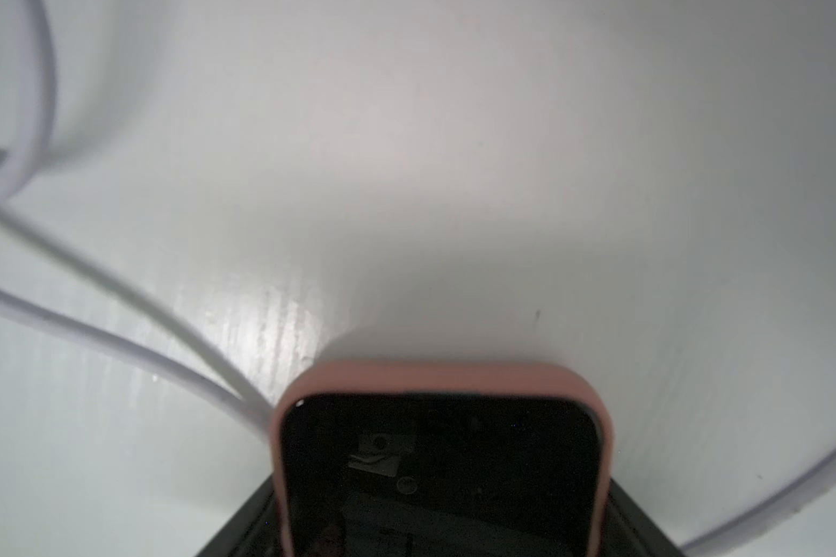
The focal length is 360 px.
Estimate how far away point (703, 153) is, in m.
0.078
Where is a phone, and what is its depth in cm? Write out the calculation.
Position in the image: (440, 493)
Endpoints: (274, 483), (609, 483)
Size in the image = 609 - 274 = 335 px
Actual size ≈ 7.4 cm
Depth = focal length × actual size / size in the image = 360 × 7.4 / 335 = 8.0 cm
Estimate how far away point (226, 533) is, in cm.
7.2
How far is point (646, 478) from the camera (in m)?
0.096
